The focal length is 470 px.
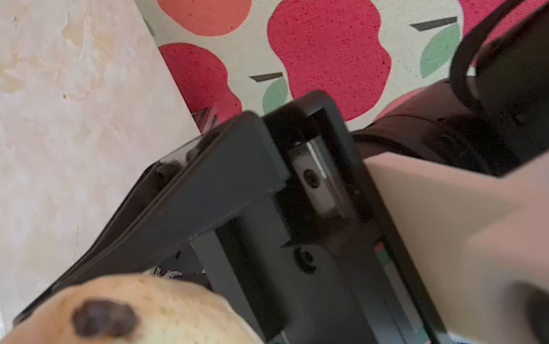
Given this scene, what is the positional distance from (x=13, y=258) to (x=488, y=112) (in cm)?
31.1

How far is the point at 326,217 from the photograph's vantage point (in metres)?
0.14

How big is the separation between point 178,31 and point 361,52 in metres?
0.24

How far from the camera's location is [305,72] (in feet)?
2.20

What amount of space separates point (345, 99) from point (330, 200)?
565 mm

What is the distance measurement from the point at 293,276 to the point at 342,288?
0.60 inches

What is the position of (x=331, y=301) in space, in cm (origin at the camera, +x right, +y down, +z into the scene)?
(1.4, 3.3, 13.6)

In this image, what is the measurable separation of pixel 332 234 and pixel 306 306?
2.4 cm

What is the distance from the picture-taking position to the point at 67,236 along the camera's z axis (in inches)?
14.98

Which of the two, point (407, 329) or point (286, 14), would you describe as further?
point (286, 14)

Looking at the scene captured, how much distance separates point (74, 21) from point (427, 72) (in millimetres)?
436

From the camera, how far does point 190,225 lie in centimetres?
12.2

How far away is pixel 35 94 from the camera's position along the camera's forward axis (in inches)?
14.61

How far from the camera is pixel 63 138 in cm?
39.6

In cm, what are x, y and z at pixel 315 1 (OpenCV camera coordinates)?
(4.4, -19.7, 61.0)

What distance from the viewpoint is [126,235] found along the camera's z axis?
0.394 feet

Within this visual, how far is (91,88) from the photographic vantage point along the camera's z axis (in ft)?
1.47

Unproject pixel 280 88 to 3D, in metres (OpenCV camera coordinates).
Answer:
(0.002, -0.110, 0.687)

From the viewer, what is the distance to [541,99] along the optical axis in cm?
16.8
